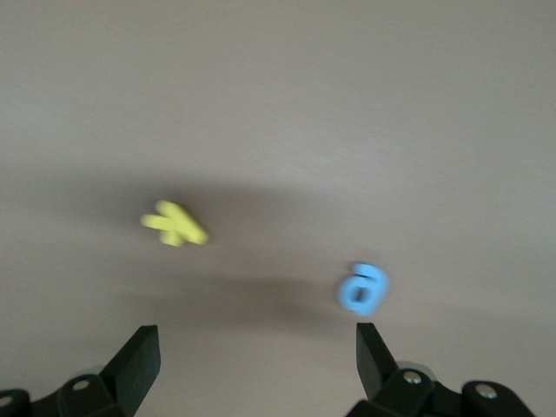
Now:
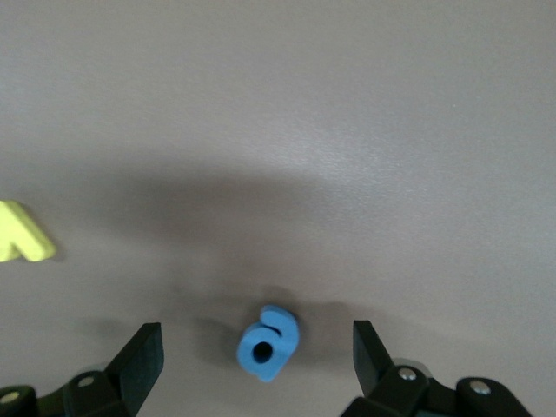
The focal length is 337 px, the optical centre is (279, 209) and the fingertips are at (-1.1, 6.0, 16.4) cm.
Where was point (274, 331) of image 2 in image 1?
[368, 279]
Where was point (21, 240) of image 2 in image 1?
[188, 230]
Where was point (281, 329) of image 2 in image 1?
[374, 277]
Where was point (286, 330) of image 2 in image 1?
[377, 277]
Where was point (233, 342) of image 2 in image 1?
[335, 290]
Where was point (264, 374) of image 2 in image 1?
[363, 309]
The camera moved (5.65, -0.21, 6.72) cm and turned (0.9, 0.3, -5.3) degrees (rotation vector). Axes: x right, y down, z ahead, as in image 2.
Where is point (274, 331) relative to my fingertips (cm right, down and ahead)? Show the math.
In image 1: (368, 279)
Lens distortion: small
With the camera's turn undone = (368, 279) rotated by (-0.9, -0.3, 5.3) degrees = (359, 292)
Parallax in x = 359 − 274 = 85 px
Pixels from centre = 359 − 279 = 80 px
Depth = (focal length × move right − pixels from centre × move ahead) / parallax = (337 × 5.65 − 80 × 6.72) / 85 = (1904.05 − 537.6) / 85 = 1366.45 / 85 = 16.1 cm
Right of the camera = (x − centre x) × depth / focal length = (274 − 279) × 16.1 / 337 = -0.2 cm
Down from the camera = (y − centre y) × depth / focal length = (331 − 209) × 16.1 / 337 = 5.8 cm
Offset = (right, down, depth) − fingertips = (-0.2, 5.8, 16.1) − (-1.1, 6.0, 16.4) = (0.9, -0.2, -0.3) cm
Between the fingers? yes
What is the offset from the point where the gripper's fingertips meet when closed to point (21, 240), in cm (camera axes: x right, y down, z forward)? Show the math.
In image 1: (188, 230)
Lens distortion: small
With the camera's turn undone = (188, 230) rotated by (-0.9, -0.3, 5.3) degrees = (184, 227)
Parallax in x = 184 − 21 = 163 px
Pixels from centre = 184 − 279 = -95 px
Depth = (focal length × move right − pixels from centre × move ahead) / parallax = (337 × 5.65 − (-95) × 6.72) / 163 = (1904.05 − (-638.4)) / 163 = 2542.45 / 163 = 15.6 cm
Right of the camera ≈ -12.1 cm
Down from the camera ≈ 1.4 cm
Offset = (right, down, depth) − fingertips = (-12.1, 1.4, 15.6) − (-1.1, 6.0, 16.4) = (-11.0, -4.6, -0.8) cm
Between the fingers? no
